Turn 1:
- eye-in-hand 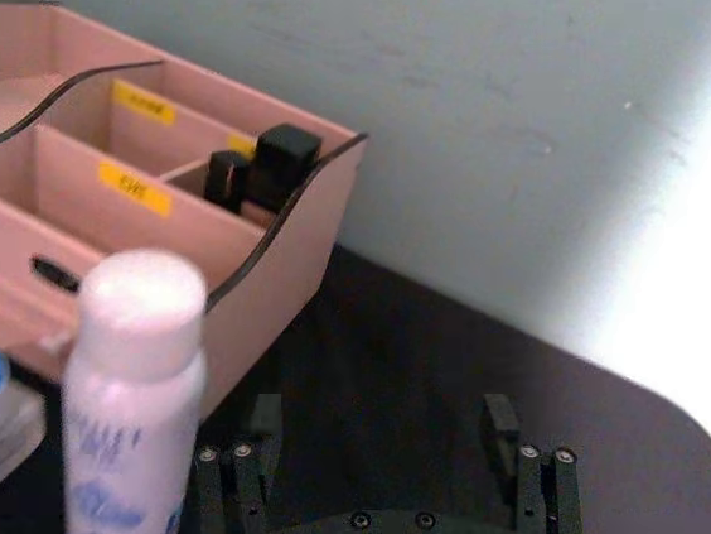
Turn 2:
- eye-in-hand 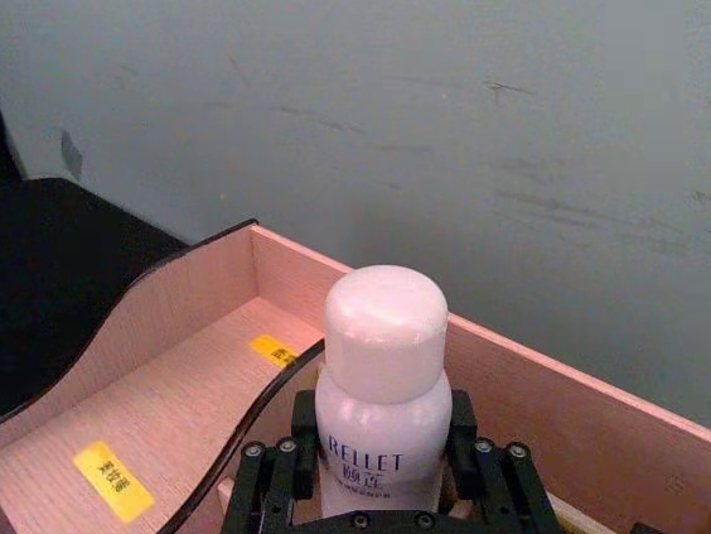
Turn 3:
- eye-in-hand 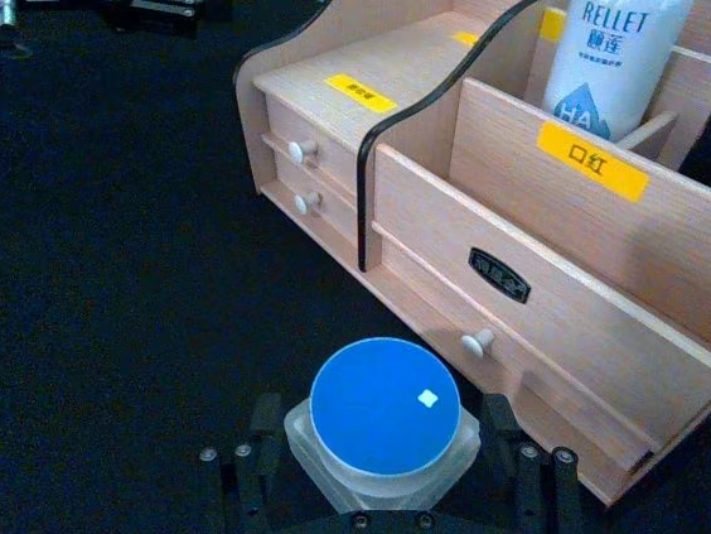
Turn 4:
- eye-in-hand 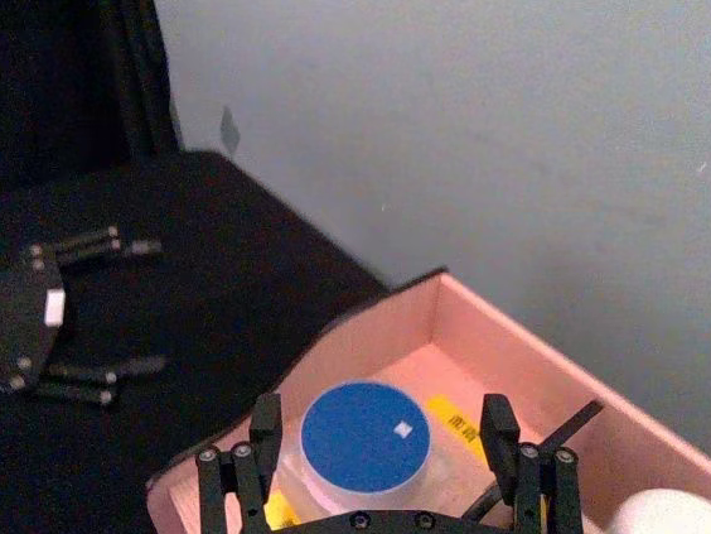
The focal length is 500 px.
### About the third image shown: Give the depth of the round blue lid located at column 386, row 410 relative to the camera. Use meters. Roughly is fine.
about 0.18 m

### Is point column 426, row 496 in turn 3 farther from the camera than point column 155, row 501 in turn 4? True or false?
false

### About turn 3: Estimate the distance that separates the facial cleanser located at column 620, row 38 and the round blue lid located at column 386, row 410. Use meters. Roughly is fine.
about 0.17 m

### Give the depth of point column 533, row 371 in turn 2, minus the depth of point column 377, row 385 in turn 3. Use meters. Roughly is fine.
0.03 m

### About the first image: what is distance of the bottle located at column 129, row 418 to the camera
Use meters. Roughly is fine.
about 0.15 m

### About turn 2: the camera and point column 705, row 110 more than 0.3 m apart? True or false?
false

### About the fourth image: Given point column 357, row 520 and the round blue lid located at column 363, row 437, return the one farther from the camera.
the round blue lid located at column 363, row 437

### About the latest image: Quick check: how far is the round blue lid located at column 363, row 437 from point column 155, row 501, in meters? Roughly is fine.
about 0.11 m

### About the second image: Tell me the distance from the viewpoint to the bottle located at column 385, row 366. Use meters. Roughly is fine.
about 0.13 m

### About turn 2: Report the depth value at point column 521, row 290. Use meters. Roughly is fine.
about 0.32 m

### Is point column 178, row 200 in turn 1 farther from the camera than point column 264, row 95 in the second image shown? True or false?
false

